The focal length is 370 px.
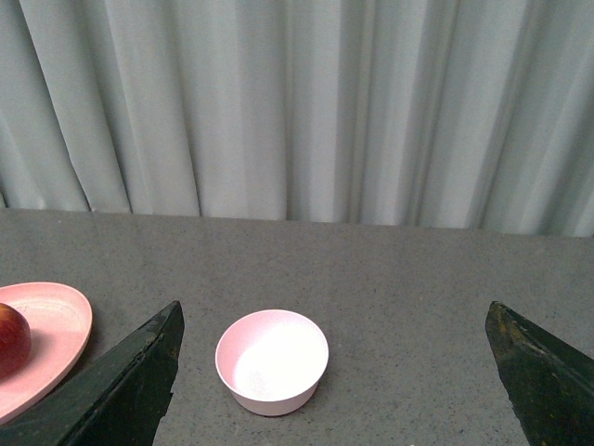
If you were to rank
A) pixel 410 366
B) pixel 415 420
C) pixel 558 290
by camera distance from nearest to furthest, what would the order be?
pixel 415 420, pixel 410 366, pixel 558 290

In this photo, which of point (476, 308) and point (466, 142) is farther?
point (466, 142)

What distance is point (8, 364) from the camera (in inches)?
16.10

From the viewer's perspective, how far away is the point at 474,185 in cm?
67.6

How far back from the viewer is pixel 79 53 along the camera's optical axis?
0.592 meters

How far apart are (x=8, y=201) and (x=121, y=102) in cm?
38.9

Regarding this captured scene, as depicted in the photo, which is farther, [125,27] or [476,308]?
[125,27]

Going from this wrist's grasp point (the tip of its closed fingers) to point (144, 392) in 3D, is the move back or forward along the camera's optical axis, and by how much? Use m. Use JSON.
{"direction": "back", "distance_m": 0.022}

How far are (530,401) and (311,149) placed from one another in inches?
24.24

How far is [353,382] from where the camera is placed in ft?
1.366

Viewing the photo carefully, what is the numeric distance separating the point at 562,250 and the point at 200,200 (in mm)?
675

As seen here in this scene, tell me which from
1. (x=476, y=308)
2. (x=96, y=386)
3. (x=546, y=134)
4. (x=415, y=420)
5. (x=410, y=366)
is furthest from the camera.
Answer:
(x=546, y=134)

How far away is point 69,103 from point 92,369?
0.688m

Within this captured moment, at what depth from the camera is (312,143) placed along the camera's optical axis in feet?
2.184

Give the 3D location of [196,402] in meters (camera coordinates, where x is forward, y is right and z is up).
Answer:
(0.399, -0.110, -0.190)

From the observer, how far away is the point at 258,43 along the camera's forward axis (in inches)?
22.51

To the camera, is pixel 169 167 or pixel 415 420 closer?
pixel 415 420

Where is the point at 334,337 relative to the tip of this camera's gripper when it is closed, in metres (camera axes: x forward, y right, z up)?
(0.374, 0.040, -0.119)

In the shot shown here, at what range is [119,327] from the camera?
1.619ft

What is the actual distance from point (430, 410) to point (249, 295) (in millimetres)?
280

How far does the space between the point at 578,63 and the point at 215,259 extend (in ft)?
2.095

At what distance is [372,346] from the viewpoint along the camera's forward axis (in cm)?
46.1

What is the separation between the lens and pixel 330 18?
0.556 m

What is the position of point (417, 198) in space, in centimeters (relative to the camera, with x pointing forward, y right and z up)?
(72.8, 23.6, 5.7)

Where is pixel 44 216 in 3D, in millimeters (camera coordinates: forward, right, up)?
(749, -518, 22)

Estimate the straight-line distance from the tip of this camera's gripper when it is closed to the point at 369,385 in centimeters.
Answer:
35.7

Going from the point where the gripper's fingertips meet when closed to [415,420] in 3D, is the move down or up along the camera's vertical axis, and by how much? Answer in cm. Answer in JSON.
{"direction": "down", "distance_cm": 17.5}
